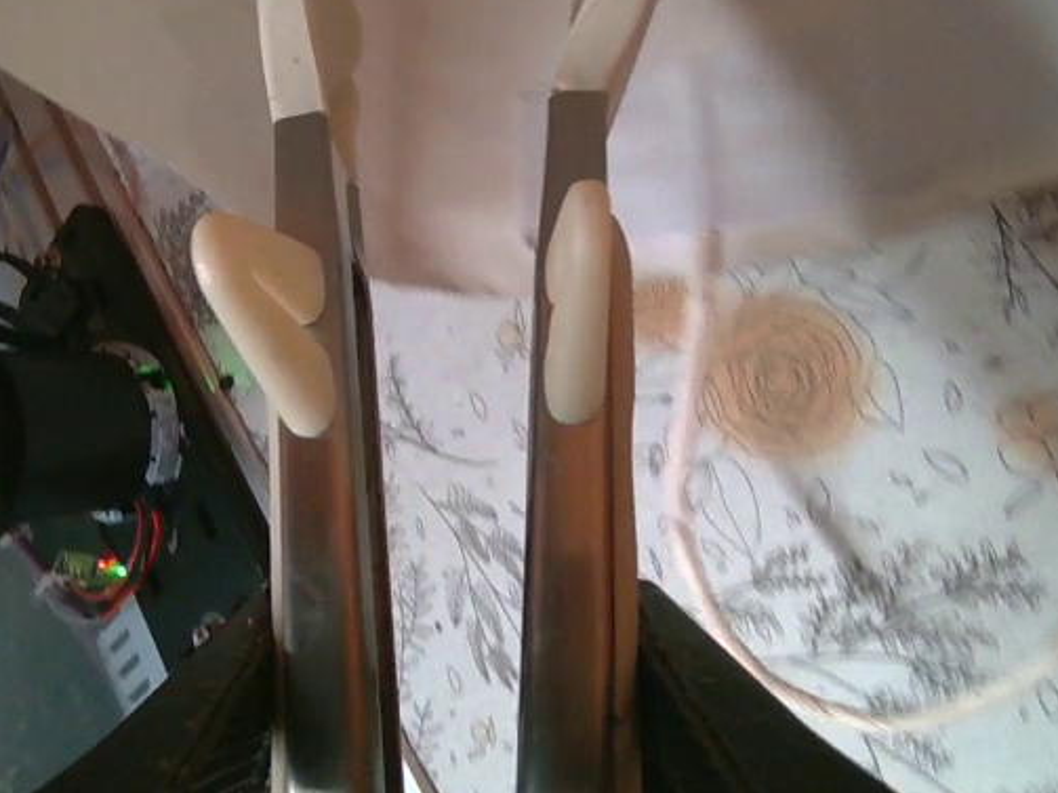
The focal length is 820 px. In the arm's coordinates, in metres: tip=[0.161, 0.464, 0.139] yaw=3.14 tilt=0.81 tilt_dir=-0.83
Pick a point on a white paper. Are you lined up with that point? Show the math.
White paper: at (812, 28)
Going straight down, the gripper lands at: (453, 624)
Error right in the image: about 0.023 m
Error up in the image: about 0.112 m
Image right, in the arm's axes = (cos(yaw), sin(yaw)) = (cos(3.14), sin(3.14)) = (-1.000, 0.002)
Image up, in the arm's axes = (-sin(yaw), cos(yaw)) = (-0.002, -1.000)
Move = error right * image right + error up * image up = 0.023 * (-1.000, 0.002) + 0.112 * (-0.002, -1.000) = (-0.023, -0.112) m
Target = tip + move = (0.161, 0.464) + (-0.023, -0.112) = (0.138, 0.352) m
Distance to move = sqrt((-0.023)^2 + (-0.112)^2) = 0.114 m
Lined up (within 0.02 m)? 0.114 >= 0.02, so no
